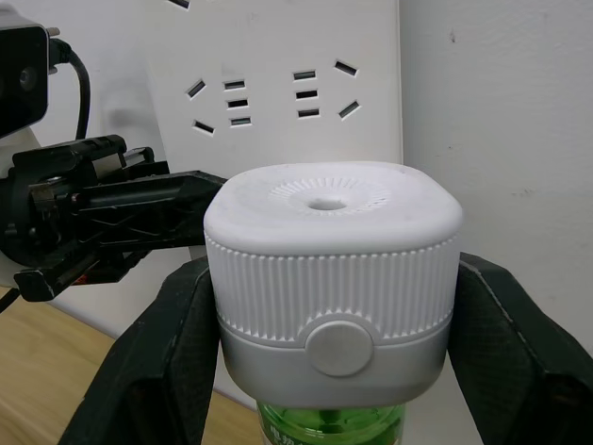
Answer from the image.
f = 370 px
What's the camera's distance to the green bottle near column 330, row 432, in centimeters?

Its depth is about 8.5 cm.

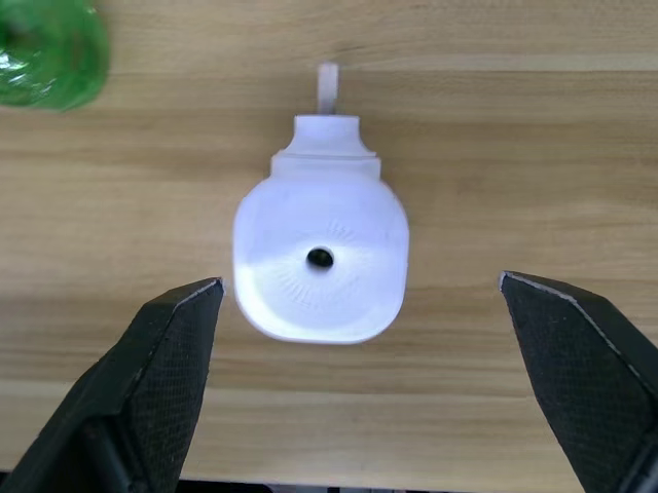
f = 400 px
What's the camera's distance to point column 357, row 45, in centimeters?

Its depth is about 14.1 cm.

